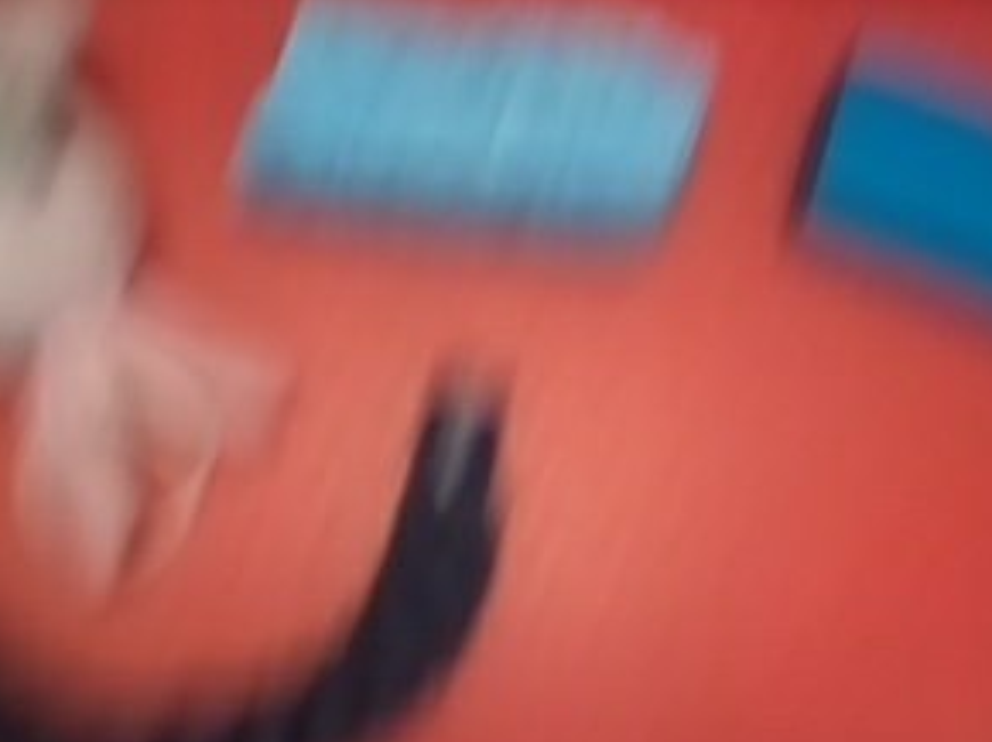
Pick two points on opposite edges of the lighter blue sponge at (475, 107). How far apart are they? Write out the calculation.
True size ≈ 7.4 cm
Endpoints: (266, 94), (699, 122)
Apparent size = √((699 − 266)² + (122 − 94)²) = 434 px
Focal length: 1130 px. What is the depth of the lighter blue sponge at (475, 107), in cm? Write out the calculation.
Distance from the camera = focal length × true size ÷ apparent size = 1130 × 7.4 ÷ 434 = 19.3 cm
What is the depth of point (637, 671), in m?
0.192
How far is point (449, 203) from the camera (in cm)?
19.2
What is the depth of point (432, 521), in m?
0.189
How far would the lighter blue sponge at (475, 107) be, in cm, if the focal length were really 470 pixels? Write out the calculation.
Distance from the camera = focal length × true size ÷ apparent size = 470 × 7.4 ÷ 434 = 8.0 cm
